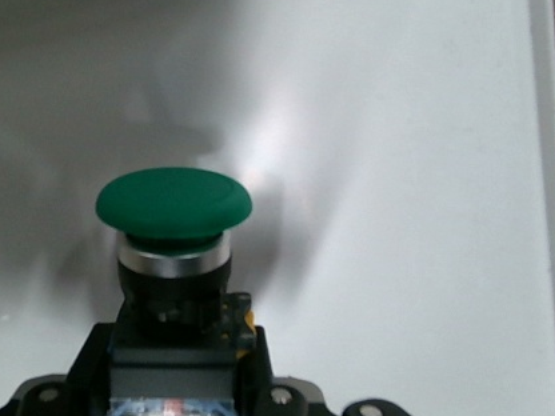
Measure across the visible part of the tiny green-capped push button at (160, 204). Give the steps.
Actual span ~ 3.9 cm
Opposite edges: (96, 204), (251, 204)
Span in pixels = 251 - 96 = 155 px
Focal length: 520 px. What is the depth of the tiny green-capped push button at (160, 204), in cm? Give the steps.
Distance from the camera = focal length * actual span / span in pixels = 520 * 3.9 / 155 = 13.1 cm
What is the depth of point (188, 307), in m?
0.13
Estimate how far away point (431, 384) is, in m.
0.19
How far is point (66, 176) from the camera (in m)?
0.17
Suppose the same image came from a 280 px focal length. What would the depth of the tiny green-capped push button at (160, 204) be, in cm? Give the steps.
Distance from the camera = focal length * actual span / span in pixels = 280 * 3.9 / 155 = 7.0 cm
